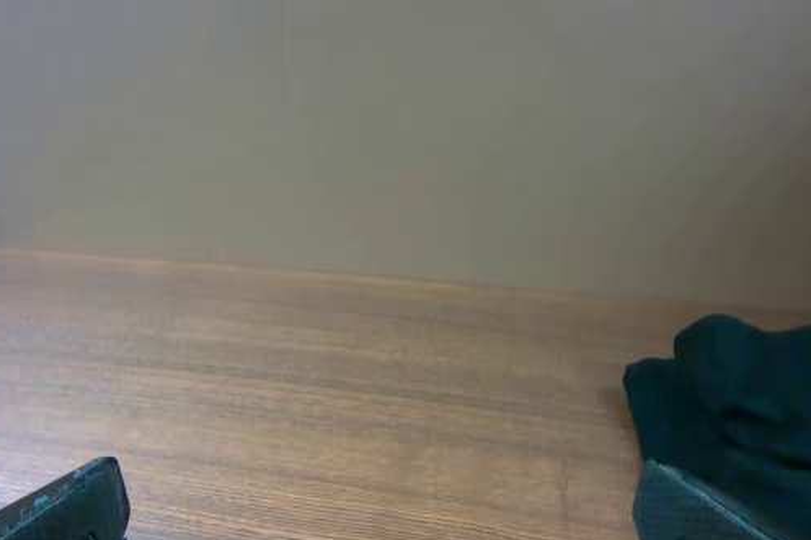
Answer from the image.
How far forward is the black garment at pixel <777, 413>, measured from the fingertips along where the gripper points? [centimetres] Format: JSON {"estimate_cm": 18.2}
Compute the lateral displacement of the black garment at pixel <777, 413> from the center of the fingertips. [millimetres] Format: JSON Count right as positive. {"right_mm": 226}
